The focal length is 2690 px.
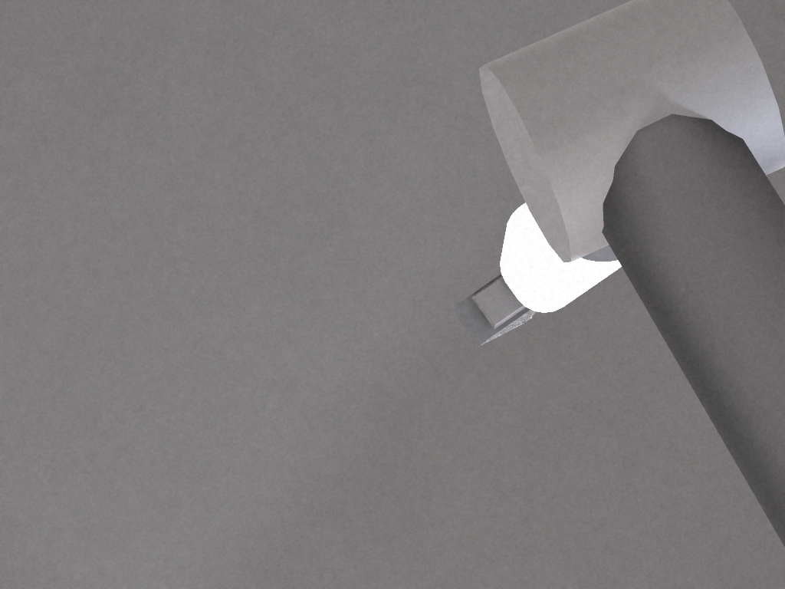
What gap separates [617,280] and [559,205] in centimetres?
121.0

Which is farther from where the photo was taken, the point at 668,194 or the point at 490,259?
the point at 490,259

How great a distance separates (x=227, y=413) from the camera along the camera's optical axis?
1.932 m

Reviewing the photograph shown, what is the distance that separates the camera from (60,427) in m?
1.930

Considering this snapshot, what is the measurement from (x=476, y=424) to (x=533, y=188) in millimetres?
1158

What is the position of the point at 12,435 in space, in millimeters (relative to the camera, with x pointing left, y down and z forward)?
(272, 101, 1929)

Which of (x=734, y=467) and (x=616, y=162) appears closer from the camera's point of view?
(x=616, y=162)

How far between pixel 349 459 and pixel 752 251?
121.7 cm

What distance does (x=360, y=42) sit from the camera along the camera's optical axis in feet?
6.532

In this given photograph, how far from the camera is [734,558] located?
1.907 metres

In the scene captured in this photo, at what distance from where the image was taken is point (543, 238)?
89.0 centimetres

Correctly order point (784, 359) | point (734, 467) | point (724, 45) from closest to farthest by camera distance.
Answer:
point (784, 359) → point (724, 45) → point (734, 467)

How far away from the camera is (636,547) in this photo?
1909mm

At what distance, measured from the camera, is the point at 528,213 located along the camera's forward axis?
892 mm

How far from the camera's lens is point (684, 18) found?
0.755m

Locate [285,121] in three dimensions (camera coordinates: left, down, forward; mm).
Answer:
(79, -127, 1978)

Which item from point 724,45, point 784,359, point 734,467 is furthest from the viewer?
point 734,467

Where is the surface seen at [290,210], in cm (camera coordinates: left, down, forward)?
(7.4, -6.1, 196.4)

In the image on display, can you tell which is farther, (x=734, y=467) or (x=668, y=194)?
(x=734, y=467)

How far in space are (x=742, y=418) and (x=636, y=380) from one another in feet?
4.041

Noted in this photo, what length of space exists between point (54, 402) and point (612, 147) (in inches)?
48.52

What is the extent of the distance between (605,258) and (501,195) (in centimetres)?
108.6

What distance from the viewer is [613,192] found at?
2.453 ft
